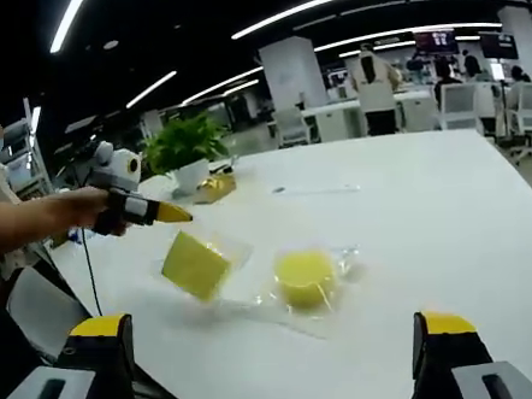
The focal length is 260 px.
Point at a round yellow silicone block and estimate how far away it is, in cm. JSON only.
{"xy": [302, 273], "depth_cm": 32.8}
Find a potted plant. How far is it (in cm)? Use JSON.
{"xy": [182, 150], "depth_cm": 91.3}
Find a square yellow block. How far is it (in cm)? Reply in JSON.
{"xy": [193, 267], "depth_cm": 34.1}
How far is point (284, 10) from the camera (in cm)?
317.0
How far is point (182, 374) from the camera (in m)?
0.255
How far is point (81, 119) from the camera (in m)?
4.385
